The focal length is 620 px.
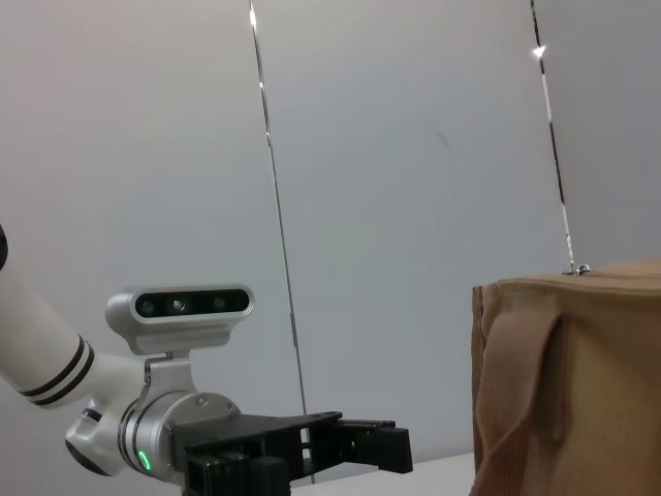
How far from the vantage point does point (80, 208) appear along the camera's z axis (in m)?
0.760

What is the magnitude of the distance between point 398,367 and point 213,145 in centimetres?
37.7

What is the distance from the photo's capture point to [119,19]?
792mm

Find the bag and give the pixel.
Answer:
[578, 383]

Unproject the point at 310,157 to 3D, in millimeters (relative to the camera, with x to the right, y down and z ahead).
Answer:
(-36, -122, 831)

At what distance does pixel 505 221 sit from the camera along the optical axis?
881mm

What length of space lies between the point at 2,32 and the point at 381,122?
48.3 centimetres

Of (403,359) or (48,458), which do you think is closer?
(48,458)

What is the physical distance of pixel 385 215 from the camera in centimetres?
84.5

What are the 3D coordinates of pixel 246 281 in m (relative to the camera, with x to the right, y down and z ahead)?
(-0.116, 0.041, 0.795)

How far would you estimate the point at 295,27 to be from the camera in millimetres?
843

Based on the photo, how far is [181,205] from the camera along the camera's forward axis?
787 millimetres

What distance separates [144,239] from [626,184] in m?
0.603

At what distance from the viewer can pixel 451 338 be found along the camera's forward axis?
84.8cm

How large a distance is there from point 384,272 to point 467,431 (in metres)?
0.239

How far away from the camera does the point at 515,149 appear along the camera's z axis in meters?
0.894
